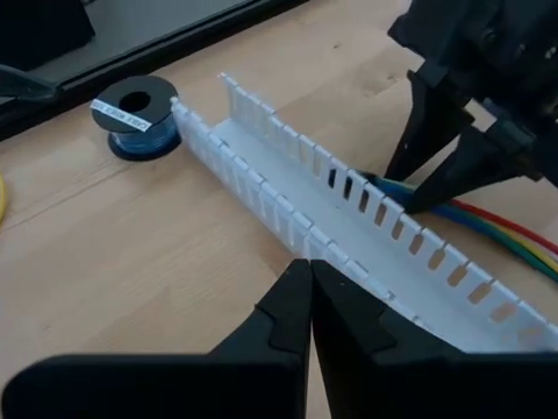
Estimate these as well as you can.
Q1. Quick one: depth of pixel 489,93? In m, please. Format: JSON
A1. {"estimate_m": 0.199}

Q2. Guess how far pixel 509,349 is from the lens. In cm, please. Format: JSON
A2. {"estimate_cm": 20.5}

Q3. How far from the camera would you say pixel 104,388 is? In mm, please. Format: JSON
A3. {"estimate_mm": 35}

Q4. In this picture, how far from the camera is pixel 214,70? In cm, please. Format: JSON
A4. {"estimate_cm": 37.3}

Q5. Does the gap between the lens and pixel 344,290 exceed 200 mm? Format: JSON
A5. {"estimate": false}

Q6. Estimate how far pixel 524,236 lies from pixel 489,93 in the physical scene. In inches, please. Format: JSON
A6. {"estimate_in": 4.4}

